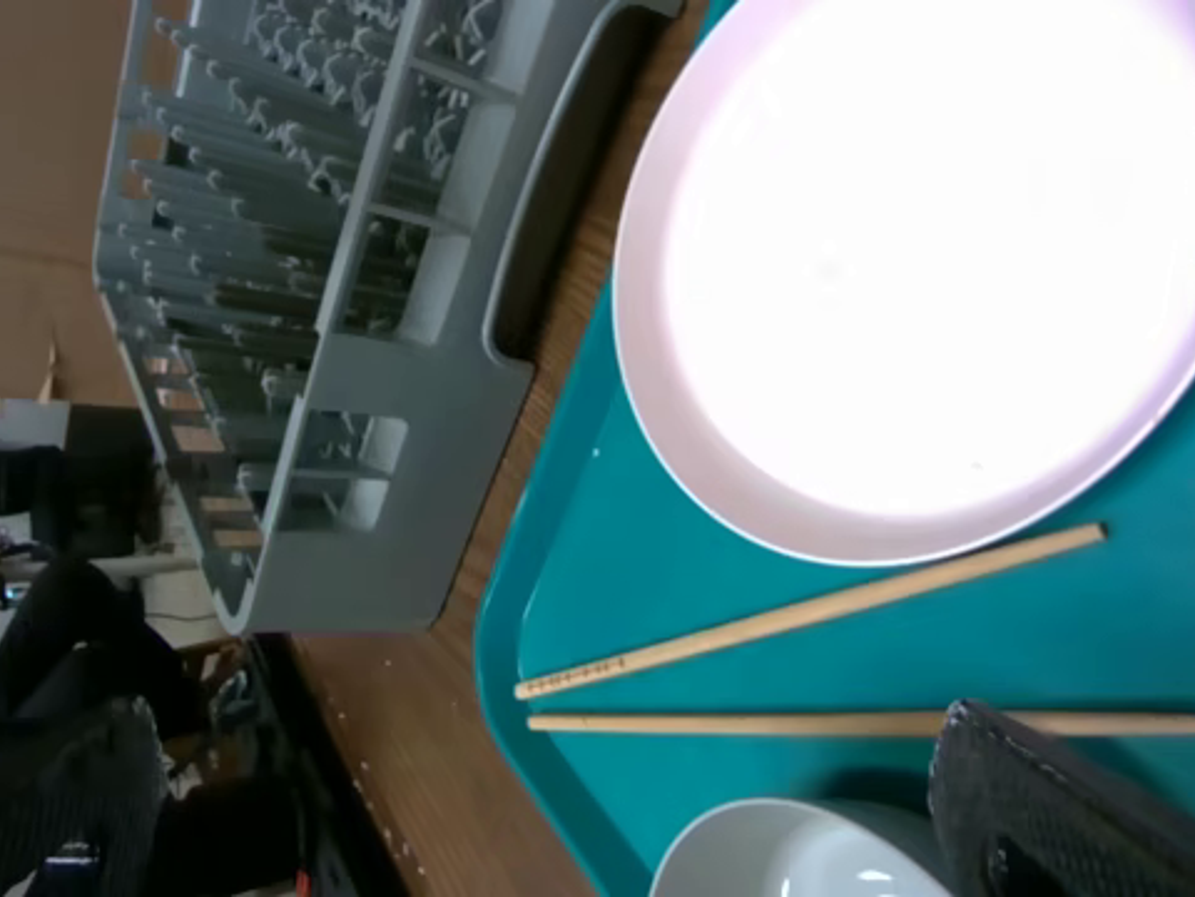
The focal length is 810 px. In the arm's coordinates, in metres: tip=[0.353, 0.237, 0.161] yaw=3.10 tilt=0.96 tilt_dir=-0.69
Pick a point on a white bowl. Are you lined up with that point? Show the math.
White bowl: at (768, 848)
Where the gripper would land, going straight down: (1036, 624)
Error right in the picture ≈ -0.064 m
Error up in the picture ≈ -0.068 m
Picture right, in the arm's axes = (cos(yaw), sin(yaw)) = (cos(3.10), sin(3.10)) = (-0.999, 0.042)
Picture up, in the arm's axes = (-sin(yaw), cos(yaw)) = (-0.042, -0.999)
Move = error right × picture right + error up × picture up = -0.064 × (-0.999, 0.042) + (-0.068) × (-0.042, -0.999) = (0.067, 0.065) m
Goal = tip + move = (0.353, 0.237) + (0.067, 0.065) = (0.420, 0.302) m
Distance to move = √(0.067² + 0.065²) = 0.093 m
Lined up (within 0.02 m)? 0.093 ≥ 0.02, so no
